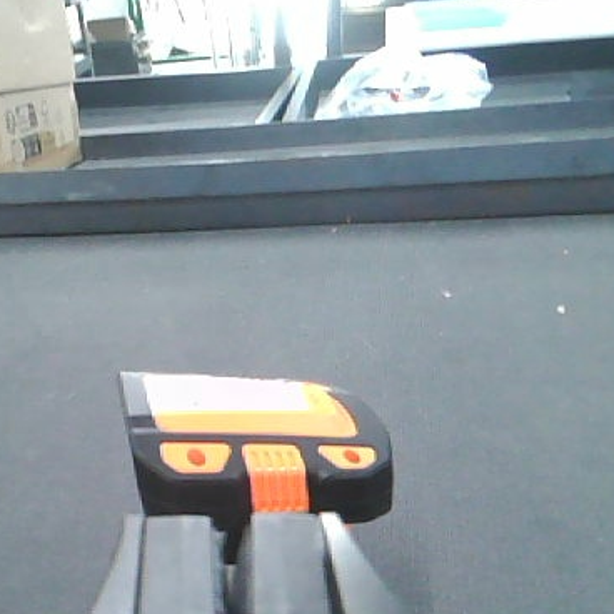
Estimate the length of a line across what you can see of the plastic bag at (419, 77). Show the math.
Physical size ≈ 28.1 cm
Endpoints: (337, 84), (486, 73)
Size in pixels = sqrt((486 - 337)^2 + (84 - 73)^2) = 149 px
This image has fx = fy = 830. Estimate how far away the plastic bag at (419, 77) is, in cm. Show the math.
Depth = focal length * physical size / size in pixels = 830 * 28.1 / 149 = 156.5 cm
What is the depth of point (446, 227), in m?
0.864
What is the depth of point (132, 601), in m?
0.098
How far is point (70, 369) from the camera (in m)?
0.693
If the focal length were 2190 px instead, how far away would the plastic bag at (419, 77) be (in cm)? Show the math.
Depth = focal length * physical size / size in pixels = 2190 * 28.1 / 149 = 413.0 cm
